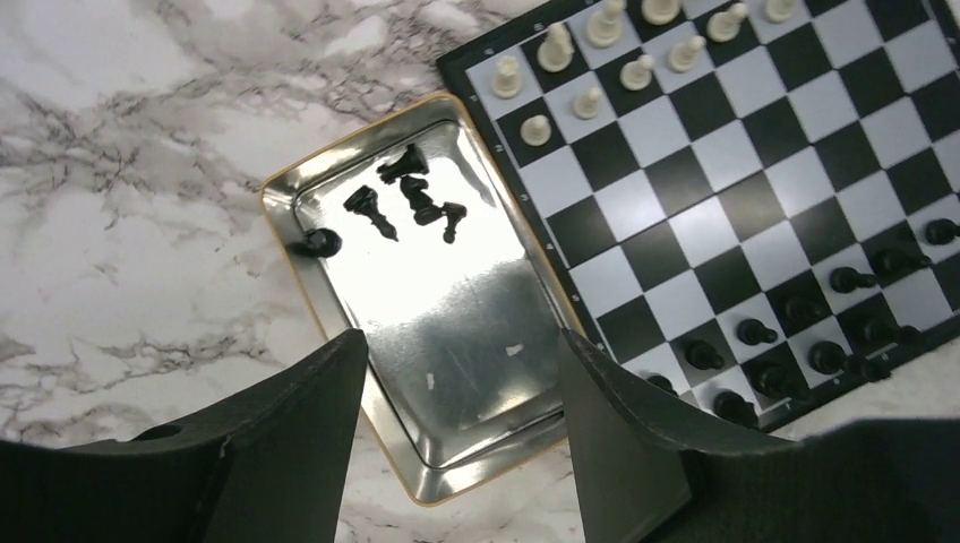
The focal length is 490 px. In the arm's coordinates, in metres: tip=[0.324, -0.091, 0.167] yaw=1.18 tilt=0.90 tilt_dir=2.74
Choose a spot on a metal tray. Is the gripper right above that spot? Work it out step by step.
Metal tray: at (457, 308)
Going straight down, the gripper lands at: (467, 314)
Gap right in the picture ≈ -0.005 m
Gap up in the picture ≈ 0.004 m
Picture right, in the arm's axes = (cos(yaw), sin(yaw)) = (cos(1.18), sin(1.18)) = (0.381, 0.925)
Picture up, in the arm's axes = (-sin(yaw), cos(yaw)) = (-0.925, 0.381)
Move = gap right × picture right + gap up × picture up = -0.005 × (0.381, 0.925) + 0.004 × (-0.925, 0.381) = (-0.006, -0.003) m
Goal = tip + move = (0.324, -0.091) + (-0.006, -0.003) = (0.318, -0.094) m
Length of the move = √((-0.006)² + (-0.003)²) = 0.007 m
Lined up (within 0.02 m)? 0.007 < 0.02, so yes
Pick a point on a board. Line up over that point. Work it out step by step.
Board: at (748, 174)
Going straight down, the gripper lands at: (467, 314)
Gap right in the picture ≈ 0.164 m
Gap up in the picture ≈ 0.080 m
Picture right, in the arm's axes = (cos(yaw), sin(yaw)) = (cos(1.18), sin(1.18)) = (0.381, 0.925)
Picture up, in the arm's axes = (-sin(yaw), cos(yaw)) = (-0.925, 0.381)
Move = gap right × picture right + gap up × picture up = 0.164 × (0.381, 0.925) + 0.080 × (-0.925, 0.381) = (-0.012, 0.182) m
Goal = tip + move = (0.324, -0.091) + (-0.012, 0.182) = (0.312, 0.091) m
Length of the move = √((-0.012)² + 0.182²) = 0.182 m
Already lined up (within 0.02 m)? 0.182 ≥ 0.02, so no
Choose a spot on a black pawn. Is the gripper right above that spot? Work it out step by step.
Black pawn: at (848, 279)
Going straight down, the gripper lands at: (467, 314)
Gap right in the picture ≈ 0.218 m
Gap up in the picture ≈ 0.020 m
Picture right, in the arm's axes = (cos(yaw), sin(yaw)) = (cos(1.18), sin(1.18)) = (0.381, 0.925)
Picture up, in the arm's axes = (-sin(yaw), cos(yaw)) = (-0.925, 0.381)
Move = gap right × picture right + gap up × picture up = 0.218 × (0.381, 0.925) + 0.020 × (-0.925, 0.381) = (0.065, 0.209) m
Goal = tip + move = (0.324, -0.091) + (0.065, 0.209) = (0.389, 0.118) m
Length of the move = √(0.065² + 0.209²) = 0.219 m
Lined up (within 0.02 m)? 0.219 ≥ 0.02, so no
